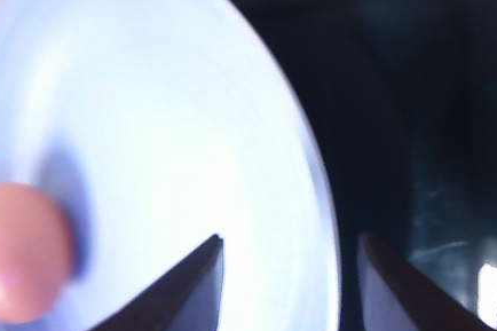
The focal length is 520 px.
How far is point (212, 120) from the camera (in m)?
0.171
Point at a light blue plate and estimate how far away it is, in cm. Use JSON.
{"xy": [126, 95], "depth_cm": 19.3}
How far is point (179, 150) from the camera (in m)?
0.182
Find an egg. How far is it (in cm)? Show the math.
Pixel: (12, 246)
Edge pixels: (12, 183), (12, 322)
Size in the image = 322 - 183 = 139 px
Physical size ≈ 5.7 cm
Depth = focal length · physical size / size in the image = 520 · 5.7 / 139 = 21.3 cm
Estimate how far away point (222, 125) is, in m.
0.169
